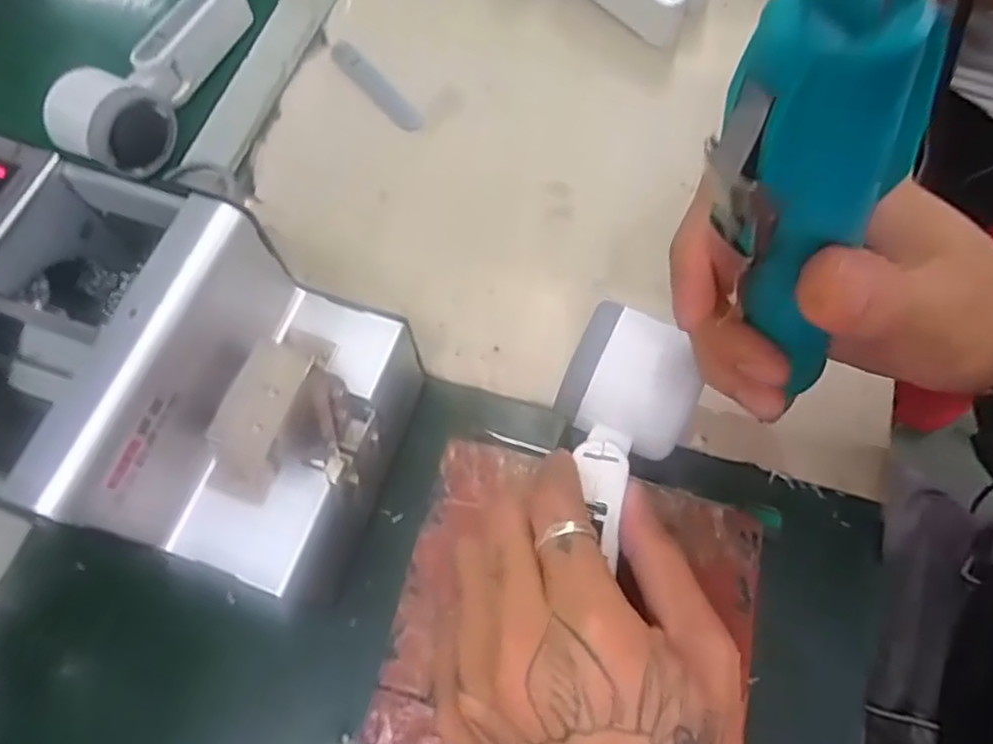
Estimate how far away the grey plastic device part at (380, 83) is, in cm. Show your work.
Endpoints: (334, 43), (420, 130)
Real span ≈ 8.4 cm
Span in the image = √((420 - 334)² + (130 - 43)²) = 122 px
Focal length ≈ 700 px
Distance from the camera = focal length · real span / span in the image = 700 · 8.4 / 122 = 48.2 cm
